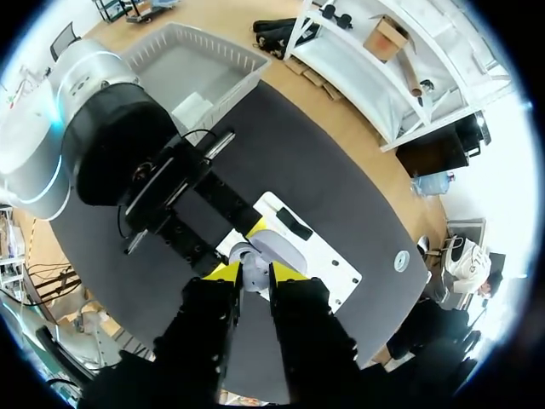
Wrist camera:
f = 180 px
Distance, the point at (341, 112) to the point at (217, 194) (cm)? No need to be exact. Approx. 145 centimetres.
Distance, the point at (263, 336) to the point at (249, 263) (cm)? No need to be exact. Approx. 31 centimetres.
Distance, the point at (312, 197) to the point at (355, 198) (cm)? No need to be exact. Approx. 11 centimetres.
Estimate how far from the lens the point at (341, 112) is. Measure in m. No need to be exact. Approx. 1.22 metres.
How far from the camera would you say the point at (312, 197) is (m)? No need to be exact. Approx. 0.34 metres.
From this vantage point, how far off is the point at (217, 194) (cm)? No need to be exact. Approx. 13 centimetres.
